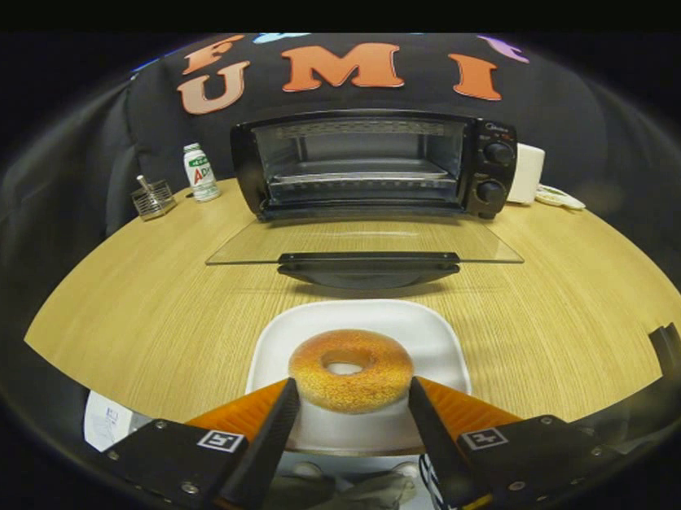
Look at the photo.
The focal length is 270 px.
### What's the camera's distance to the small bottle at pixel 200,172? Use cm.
48.4 cm

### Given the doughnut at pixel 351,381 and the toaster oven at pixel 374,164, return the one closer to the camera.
the doughnut

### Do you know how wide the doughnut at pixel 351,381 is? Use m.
0.074 m

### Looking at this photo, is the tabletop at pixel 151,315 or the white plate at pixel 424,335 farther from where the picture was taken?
the tabletop

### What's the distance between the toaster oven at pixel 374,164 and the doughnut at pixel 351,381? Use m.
0.391 m

